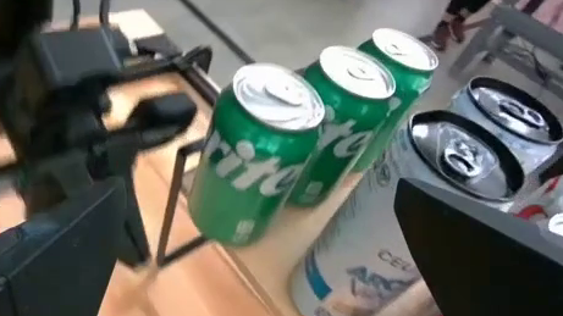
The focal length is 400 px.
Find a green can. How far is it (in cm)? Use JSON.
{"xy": [269, 110], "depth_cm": 21.4}
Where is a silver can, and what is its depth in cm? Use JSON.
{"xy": [492, 103], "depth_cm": 21.5}
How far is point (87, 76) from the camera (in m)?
0.208
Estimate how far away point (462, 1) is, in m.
2.775
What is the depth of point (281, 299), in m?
0.272
